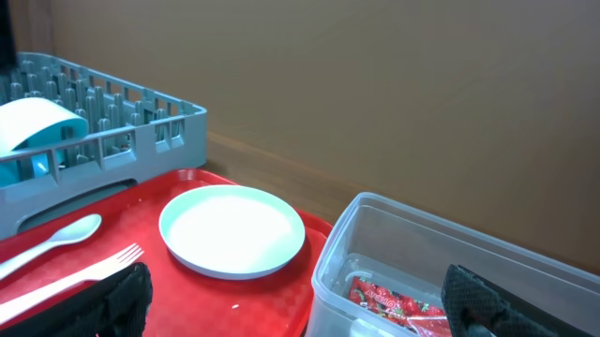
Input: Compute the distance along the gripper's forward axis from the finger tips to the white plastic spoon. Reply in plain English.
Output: Projected onto the approach axis, the distance from the fingertips to the white plastic spoon comes to 7.8 inches.
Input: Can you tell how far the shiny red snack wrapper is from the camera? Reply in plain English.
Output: The z-distance from the camera to the shiny red snack wrapper is 12.6 inches.
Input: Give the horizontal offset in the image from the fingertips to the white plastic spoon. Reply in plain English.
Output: The left-right offset of the white plastic spoon with respect to the end effector is 9.8 inches to the left.
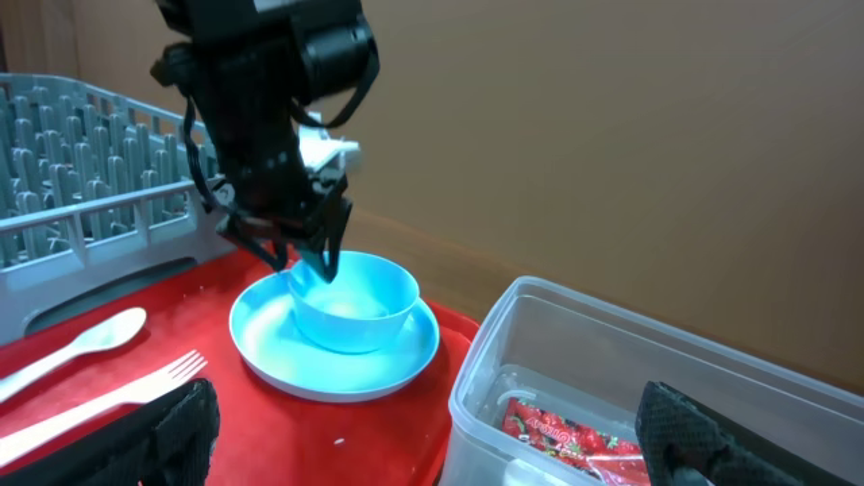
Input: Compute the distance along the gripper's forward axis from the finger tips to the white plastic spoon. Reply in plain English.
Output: Projected onto the approach axis, the distance from the fingertips to the white plastic spoon comes to 8.0 inches.
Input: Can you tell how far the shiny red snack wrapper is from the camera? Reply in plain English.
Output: The z-distance from the camera to the shiny red snack wrapper is 12.5 inches.
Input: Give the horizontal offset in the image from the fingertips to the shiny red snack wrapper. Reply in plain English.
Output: The left-right offset of the shiny red snack wrapper with respect to the end effector is 5.0 inches to the right.
